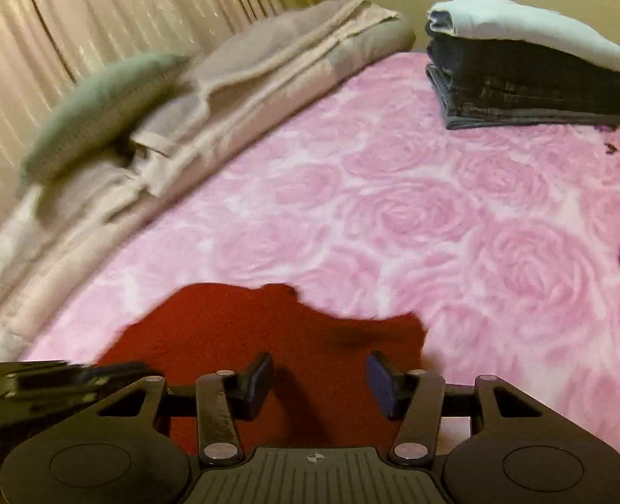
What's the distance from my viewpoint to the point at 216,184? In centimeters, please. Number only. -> 56.9
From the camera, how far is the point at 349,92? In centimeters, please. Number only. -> 67.8
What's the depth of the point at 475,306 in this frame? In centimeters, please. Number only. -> 24.9
